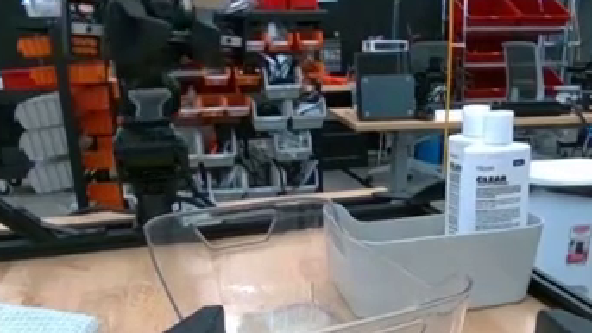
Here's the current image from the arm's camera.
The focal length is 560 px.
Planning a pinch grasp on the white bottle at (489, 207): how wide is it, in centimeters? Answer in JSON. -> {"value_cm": 7.1}
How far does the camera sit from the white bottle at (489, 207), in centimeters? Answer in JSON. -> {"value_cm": 52.7}
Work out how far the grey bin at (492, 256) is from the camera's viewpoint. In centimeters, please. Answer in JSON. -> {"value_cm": 53.0}
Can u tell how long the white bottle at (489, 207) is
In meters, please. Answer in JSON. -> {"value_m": 0.109}
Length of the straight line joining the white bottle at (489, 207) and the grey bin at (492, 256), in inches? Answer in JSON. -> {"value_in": 1.8}
